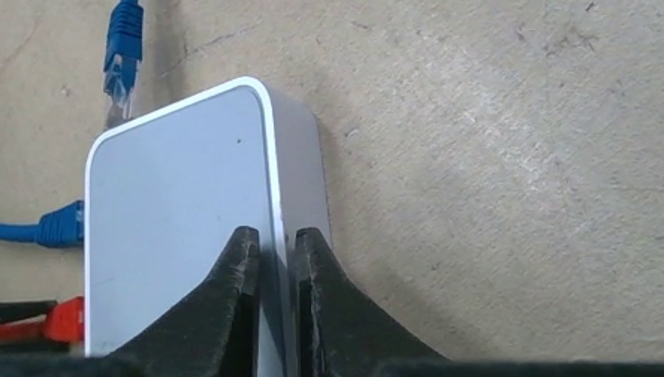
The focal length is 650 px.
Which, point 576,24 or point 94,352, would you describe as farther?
point 94,352

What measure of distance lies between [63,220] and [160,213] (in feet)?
0.200

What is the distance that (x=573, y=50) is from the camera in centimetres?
14.6

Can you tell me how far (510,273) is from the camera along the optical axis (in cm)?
14.4

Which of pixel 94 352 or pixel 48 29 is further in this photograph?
pixel 48 29

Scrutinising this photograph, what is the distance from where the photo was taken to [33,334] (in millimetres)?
208

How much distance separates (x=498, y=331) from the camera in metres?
0.143

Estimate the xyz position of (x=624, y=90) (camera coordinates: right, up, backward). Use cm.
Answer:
(6.1, 2.1, -13.9)

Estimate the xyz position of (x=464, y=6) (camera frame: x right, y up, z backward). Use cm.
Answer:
(3.2, 4.5, -16.1)

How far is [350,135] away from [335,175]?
0.011 meters

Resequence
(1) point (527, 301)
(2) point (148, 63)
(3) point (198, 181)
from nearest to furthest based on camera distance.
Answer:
(1) point (527, 301)
(3) point (198, 181)
(2) point (148, 63)

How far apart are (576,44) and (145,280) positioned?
0.393ft

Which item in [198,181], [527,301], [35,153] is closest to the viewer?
[527,301]

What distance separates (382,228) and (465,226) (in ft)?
0.069

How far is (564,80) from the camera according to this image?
14.6 cm

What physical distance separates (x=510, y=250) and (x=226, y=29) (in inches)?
4.39

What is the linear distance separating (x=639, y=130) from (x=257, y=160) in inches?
3.27

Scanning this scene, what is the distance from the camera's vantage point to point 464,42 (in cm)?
16.0

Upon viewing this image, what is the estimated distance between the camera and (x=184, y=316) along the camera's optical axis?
10.4 centimetres

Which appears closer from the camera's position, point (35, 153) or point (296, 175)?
point (296, 175)

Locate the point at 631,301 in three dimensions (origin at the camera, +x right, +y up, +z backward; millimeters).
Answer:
(58, -22, -132)

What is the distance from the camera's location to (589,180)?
0.140m

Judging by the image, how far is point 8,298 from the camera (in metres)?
0.234
